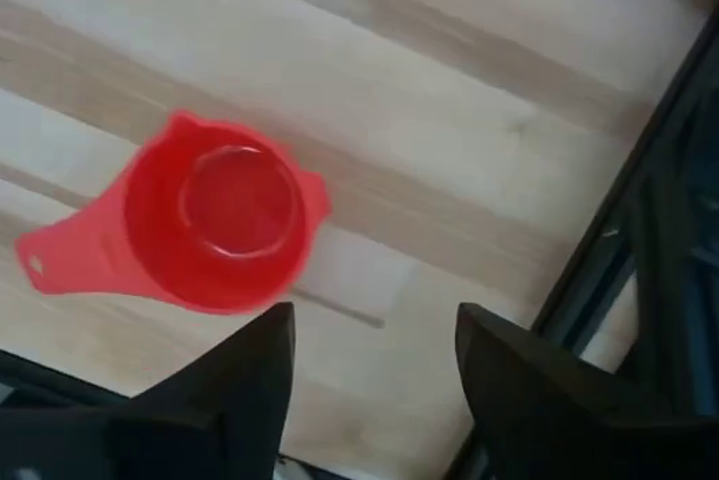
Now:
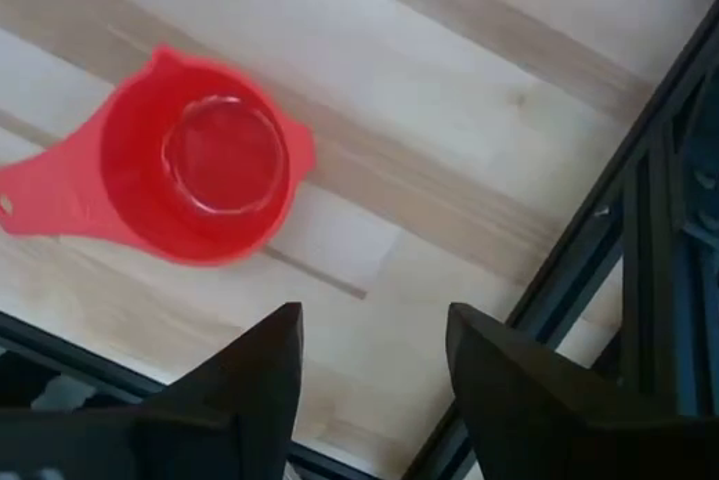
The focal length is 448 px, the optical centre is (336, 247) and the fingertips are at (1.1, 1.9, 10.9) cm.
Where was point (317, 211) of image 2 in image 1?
[335, 249]
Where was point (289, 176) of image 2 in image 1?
[305, 218]
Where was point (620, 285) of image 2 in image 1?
[634, 301]
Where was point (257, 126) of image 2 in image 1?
[268, 171]
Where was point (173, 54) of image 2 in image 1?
[190, 118]
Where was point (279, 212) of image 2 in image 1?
[300, 253]
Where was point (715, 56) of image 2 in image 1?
[711, 76]
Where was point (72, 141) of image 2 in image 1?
[100, 203]
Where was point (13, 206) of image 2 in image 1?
[43, 267]
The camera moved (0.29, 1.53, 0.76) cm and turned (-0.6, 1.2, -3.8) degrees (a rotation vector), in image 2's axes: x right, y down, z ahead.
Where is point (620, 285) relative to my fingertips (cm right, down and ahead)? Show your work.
In image 1: (634, 301)
Lens distortion: small
With the camera's turn undone = (634, 301) rotated by (0.6, -1.2, 3.8) degrees = (616, 315)
Shift in y = 315 - 285 = 30 px
Pixels from centre = 315 - 247 = 68 px
Depth = (focal length × move down - pixels from centre × move ahead) / shift = (448 × 1.53 - 68 × 0.76) / 30 = (685.44 - 51.68) / 30 = 633.76 / 30 = 21.1 cm
Right of the camera = (x - centre x) × depth / focal length = (620 - 336) × 21.1 / 448 = 13.4 cm
Down from the camera = (y - centre y) × depth / focal length = (285 - 247) × 21.1 / 448 = 1.8 cm
From the fingertips = (right, down, depth) - fingertips = (13.4, 1.8, 21.1) - (1.1, 1.9, 10.9) = (12.3, -0.1, 10.2) cm
Would closing now pinch that exact spot? no
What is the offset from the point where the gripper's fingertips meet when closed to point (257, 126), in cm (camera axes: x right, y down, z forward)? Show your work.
In image 1: (268, 171)
Lens distortion: small
With the camera's turn undone = (268, 171) rotated by (0.6, -1.2, 3.8) degrees = (264, 161)
Shift in y = 161 - 126 = 35 px
Pixels from centre = 161 - 247 = -86 px
Depth = (focal length × move down - pixels from centre × move ahead) / shift = (448 × 1.53 - (-86) × 0.76) / 35 = (685.44 - (-65.36)) / 35 = 750.8 / 35 = 21.5 cm
Right of the camera = (x - centre x) × depth / focal length = (257 - 336) × 21.5 / 448 = -3.8 cm
Down from the camera = (y - centre y) × depth / focal length = (126 - 247) × 21.5 / 448 = -5.8 cm
From the fingertips = (right, down, depth) - fingertips = (-3.8, -5.8, 21.5) - (1.1, 1.9, 10.9) = (-4.9, -7.7, 10.6) cm
Would closing now pinch that exact spot? no
